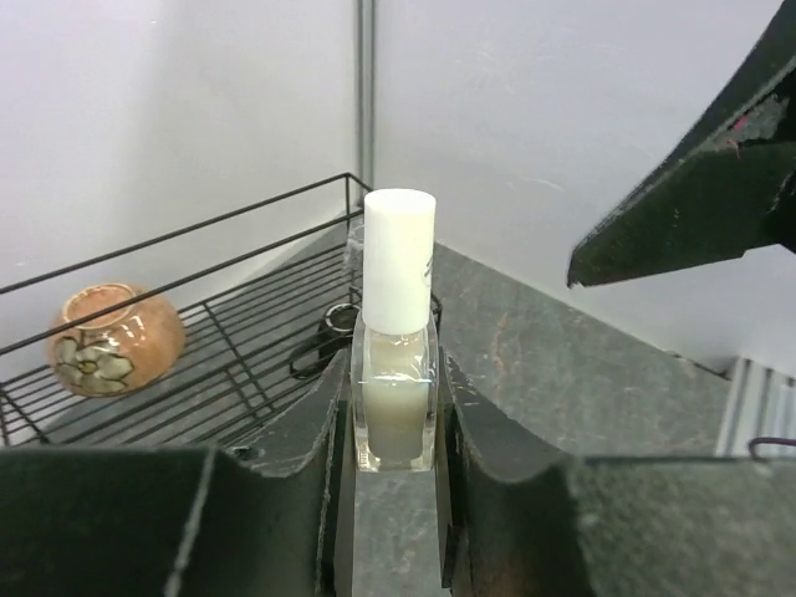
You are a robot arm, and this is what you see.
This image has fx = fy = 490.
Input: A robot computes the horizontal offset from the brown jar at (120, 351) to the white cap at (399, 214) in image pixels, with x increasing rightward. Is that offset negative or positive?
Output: positive
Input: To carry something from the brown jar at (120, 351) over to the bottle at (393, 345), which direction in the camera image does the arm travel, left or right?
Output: right
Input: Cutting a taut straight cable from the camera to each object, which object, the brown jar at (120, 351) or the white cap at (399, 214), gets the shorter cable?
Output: the white cap
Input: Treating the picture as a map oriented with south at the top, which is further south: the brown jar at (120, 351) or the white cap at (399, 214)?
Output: the white cap
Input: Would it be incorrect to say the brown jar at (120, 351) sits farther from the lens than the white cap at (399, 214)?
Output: no
